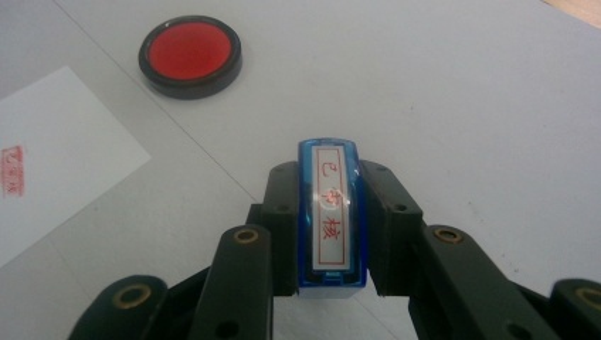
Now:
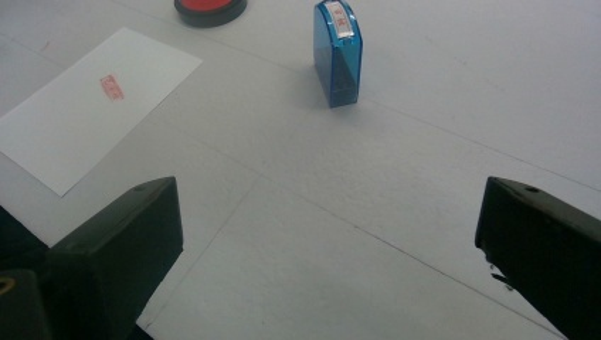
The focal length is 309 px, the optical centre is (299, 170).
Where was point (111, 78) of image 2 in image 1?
[18, 153]
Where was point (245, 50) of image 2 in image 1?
[215, 155]
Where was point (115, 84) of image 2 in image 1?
[20, 165]
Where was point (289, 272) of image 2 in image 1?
out of view
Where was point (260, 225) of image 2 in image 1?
out of view
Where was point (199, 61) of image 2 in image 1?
[146, 157]
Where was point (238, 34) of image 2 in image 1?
[214, 123]
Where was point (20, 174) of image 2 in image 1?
out of view
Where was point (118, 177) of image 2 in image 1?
out of view
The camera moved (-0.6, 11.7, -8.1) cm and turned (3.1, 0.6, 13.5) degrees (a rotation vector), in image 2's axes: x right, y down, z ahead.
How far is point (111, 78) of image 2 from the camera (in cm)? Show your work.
Same point in image 1: (18, 153)
Lens distortion: small
Without the rotation = (18, 153) rotated by (-3.1, -0.6, -13.5) degrees = (17, 237)
Shift in y = 237 - 78 = 159 px
Pixels from centre = 237 - 170 = 67 px
Depth = (focal length · move down - pixels from centre · move ahead) / shift = (309 · 11.7 - 67 · (-8.1)) / 159 = (3615.3 - (-542.7)) / 159 = 4158 / 159 = 26.2 cm
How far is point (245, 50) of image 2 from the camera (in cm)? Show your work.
Same point in image 1: (215, 155)
Lens distortion: small
Without the rotation = (215, 155) rotated by (-3.1, -0.6, -13.5) degrees = (212, 192)
Shift in y = 192 - 50 = 142 px
Pixels from centre = 192 - 170 = 22 px
Depth = (focal length · move down - pixels from centre · move ahead) / shift = (309 · 11.7 - 22 · (-8.1)) / 142 = (3615.3 - (-178.2)) / 142 = 3793.5 / 142 = 26.7 cm
